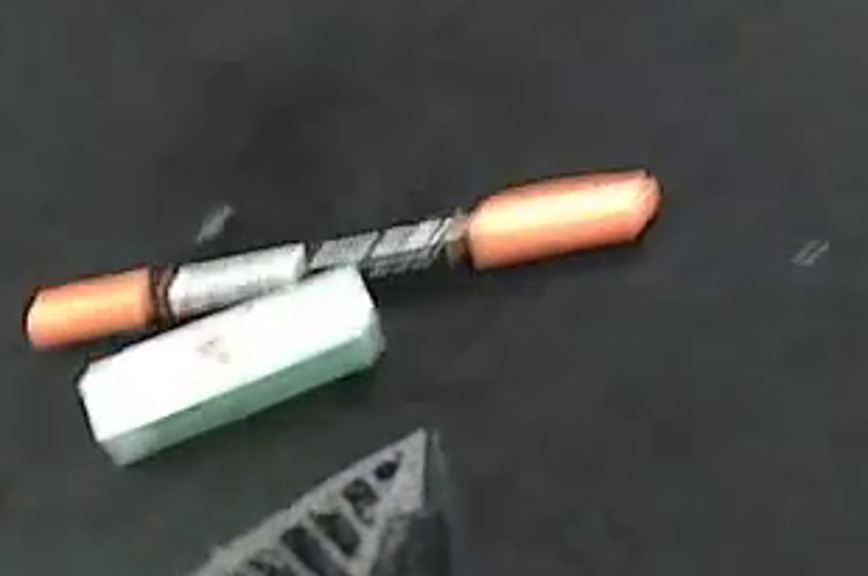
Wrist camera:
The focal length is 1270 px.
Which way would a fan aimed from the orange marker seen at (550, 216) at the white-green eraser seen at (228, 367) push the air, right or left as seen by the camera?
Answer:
left
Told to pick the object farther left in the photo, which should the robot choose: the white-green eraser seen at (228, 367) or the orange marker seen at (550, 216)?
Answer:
the white-green eraser
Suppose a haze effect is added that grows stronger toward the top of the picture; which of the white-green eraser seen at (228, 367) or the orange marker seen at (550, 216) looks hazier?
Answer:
the orange marker
